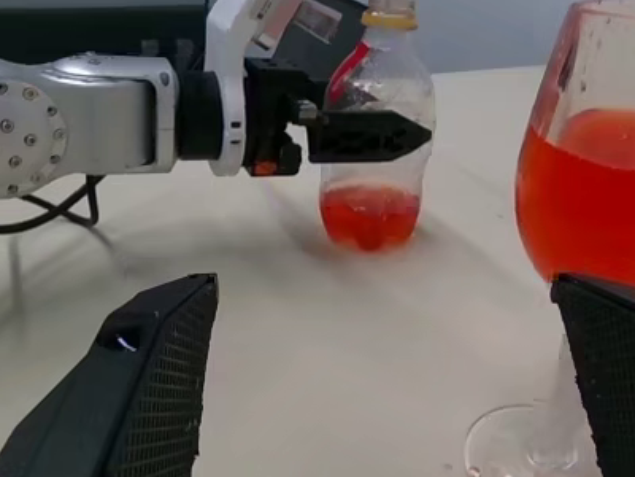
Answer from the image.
The estimated depth of the surface at column 531, row 314 from the camera is 36 cm.
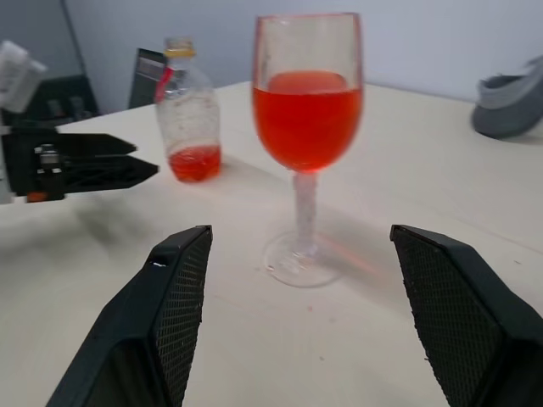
The estimated depth of the surface at column 342, row 121 from the camera is 19 cm.
